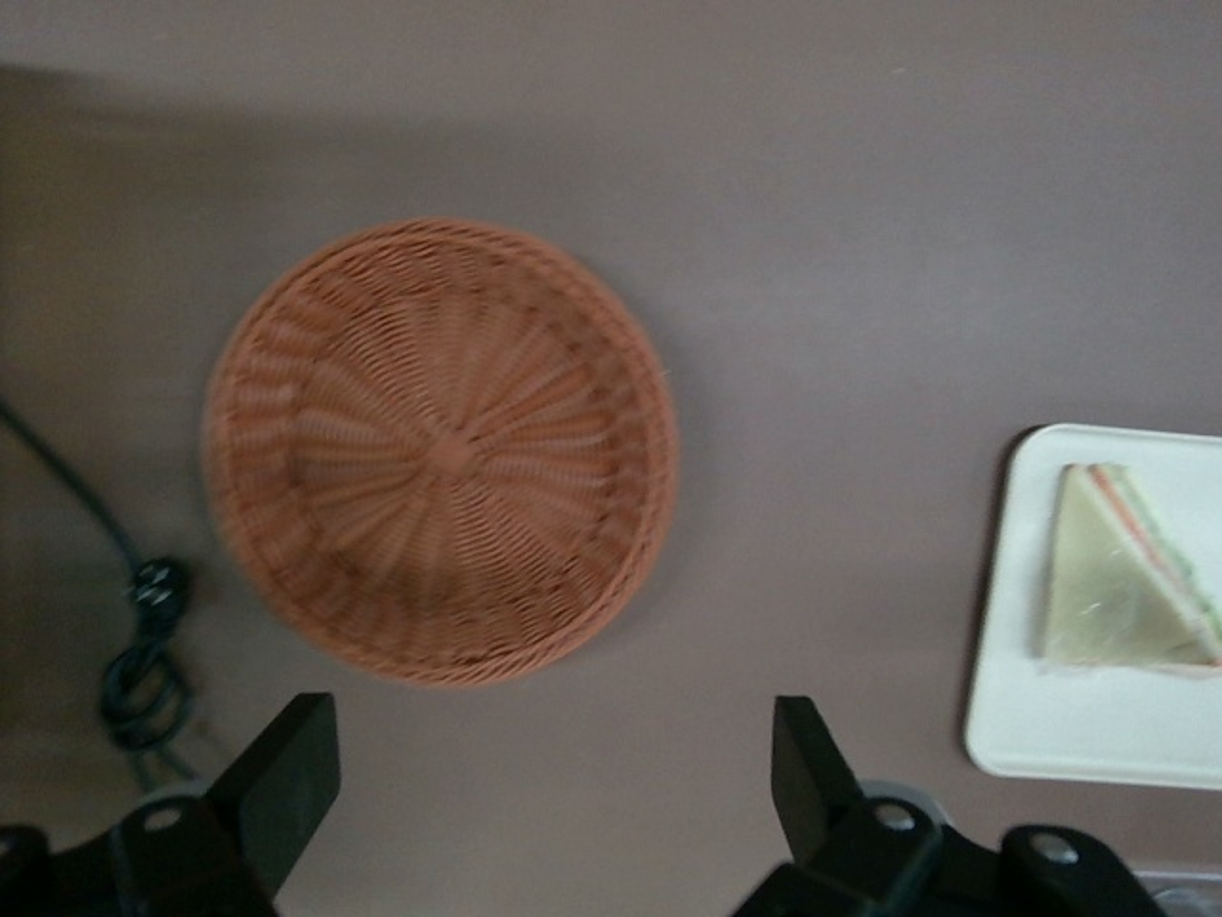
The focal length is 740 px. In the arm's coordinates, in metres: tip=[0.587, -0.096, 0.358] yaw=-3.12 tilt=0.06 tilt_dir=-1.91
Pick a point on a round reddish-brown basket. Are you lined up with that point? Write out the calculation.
Round reddish-brown basket: at (443, 447)
Where the gripper would land: (585, 489)
Error right in the picture ≈ -0.094 m
Error up in the picture ≈ 0.031 m
Picture right, in the arm's axes = (cos(yaw), sin(yaw)) = (cos(-3.12), sin(-3.12)) = (-1.000, -0.022)
Picture up, in the arm's axes = (-sin(yaw), cos(yaw)) = (0.022, -1.000)
Move = error right × picture right + error up × picture up = -0.094 × (-1.000, -0.022) + 0.031 × (0.022, -1.000) = (0.095, -0.029) m
New position = tip + move = (0.587, -0.096) + (0.095, -0.029) = (0.682, -0.125) m
Distance to move = √(0.095² + (-0.029)²) = 0.099 m
Lined up (within 0.02 m)? 0.099 ≥ 0.02, so no
